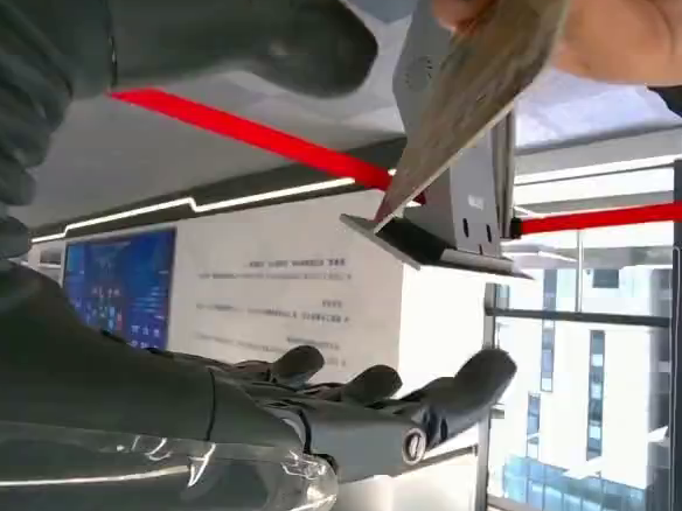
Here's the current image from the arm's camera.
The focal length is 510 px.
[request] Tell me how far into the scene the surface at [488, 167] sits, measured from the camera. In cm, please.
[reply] 138 cm.
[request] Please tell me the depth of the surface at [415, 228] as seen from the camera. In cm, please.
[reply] 127 cm.
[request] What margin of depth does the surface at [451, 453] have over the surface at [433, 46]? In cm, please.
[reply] 216 cm.
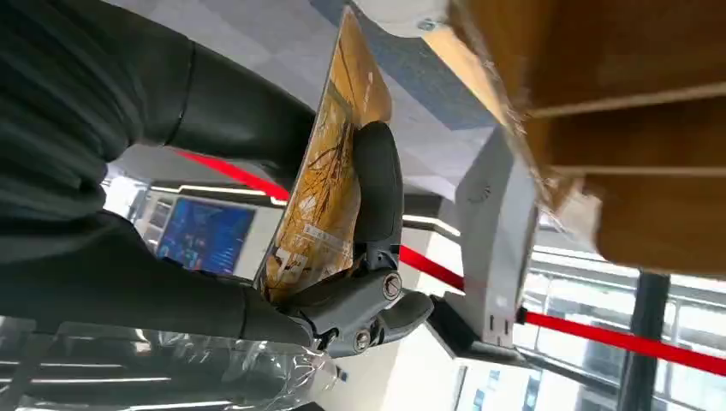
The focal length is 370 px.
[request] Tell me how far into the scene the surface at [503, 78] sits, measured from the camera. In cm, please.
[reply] 11 cm.
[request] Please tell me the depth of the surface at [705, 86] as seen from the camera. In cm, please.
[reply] 8 cm.
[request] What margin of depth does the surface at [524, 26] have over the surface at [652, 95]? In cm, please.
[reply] 2 cm.
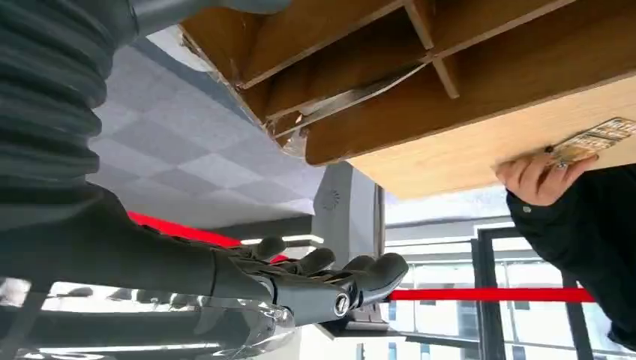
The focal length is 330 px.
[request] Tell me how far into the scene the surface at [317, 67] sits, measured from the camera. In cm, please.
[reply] 19 cm.
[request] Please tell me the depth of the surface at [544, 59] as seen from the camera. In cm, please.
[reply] 14 cm.
